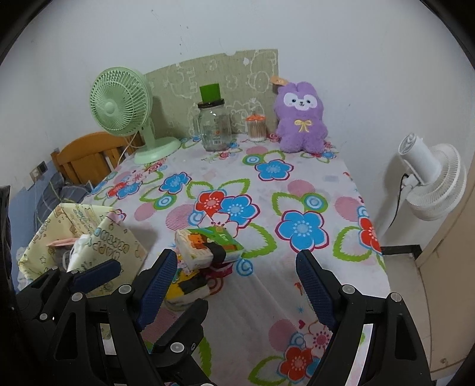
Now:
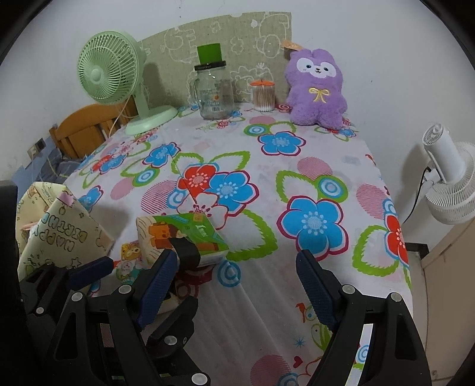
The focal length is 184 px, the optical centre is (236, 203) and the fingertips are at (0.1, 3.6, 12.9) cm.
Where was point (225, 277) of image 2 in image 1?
[242, 270]
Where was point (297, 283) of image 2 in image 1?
[293, 270]
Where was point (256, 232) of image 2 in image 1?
[261, 238]
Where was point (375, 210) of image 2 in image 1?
[350, 215]
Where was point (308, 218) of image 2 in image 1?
[297, 225]
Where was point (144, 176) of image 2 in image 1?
[163, 201]
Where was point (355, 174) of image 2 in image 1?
[334, 189]
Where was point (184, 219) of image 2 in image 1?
[209, 230]
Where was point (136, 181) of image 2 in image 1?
[157, 205]
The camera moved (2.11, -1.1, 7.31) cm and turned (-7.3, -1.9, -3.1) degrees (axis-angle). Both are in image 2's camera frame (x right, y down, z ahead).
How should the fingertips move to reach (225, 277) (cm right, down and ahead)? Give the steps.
In image 1: (242, 270)
Lens distortion: small
With the camera's turn undone = (242, 270) rotated by (7.3, 1.9, 3.1) degrees = (245, 245)
Parallax in y = 245 - 277 = -32 px
Pixels from centre = 245 - 203 = 42 px
Depth = (focal length · move down - pixels from centre · move ahead) / parallax = (184 · (-1.1) - 42 · 7.31) / (-32) = (-202.4 - 307.02) / (-32) = -509.42 / (-32) = 15.9 cm
Right of the camera ≈ -0.9 cm
Down from the camera ≈ 6.8 cm
From the fingertips = (right, down, depth) - fingertips = (-0.9, 6.8, 15.9) - (0.1, 3.6, 12.9) = (-1.0, 3.2, 3.0) cm
If I closed now, would that point be between the fingertips? no
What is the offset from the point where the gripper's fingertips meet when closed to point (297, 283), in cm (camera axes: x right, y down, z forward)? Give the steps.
In image 1: (293, 270)
Lens distortion: large, but it has little effect on this depth
With the camera's turn undone = (293, 270) rotated by (7.3, 1.9, 3.1) degrees = (294, 248)
Parallax in y = 248 - 283 = -35 px
Pixels from centre = 248 - 203 = 45 px
Depth = (focal length · move down - pixels from centre · move ahead) / parallax = (184 · (-1.1) - 45 · 7.31) / (-35) = (-202.4 - 328.95) / (-35) = -531.35 / (-35) = 15.2 cm
Right of the camera ≈ 5.7 cm
Down from the camera ≈ 7.5 cm
From the fingertips = (right, down, depth) - fingertips = (5.7, 7.5, 15.2) - (0.1, 3.6, 12.9) = (5.6, 3.9, 2.3) cm
If I closed now, would that point be between the fingertips? no
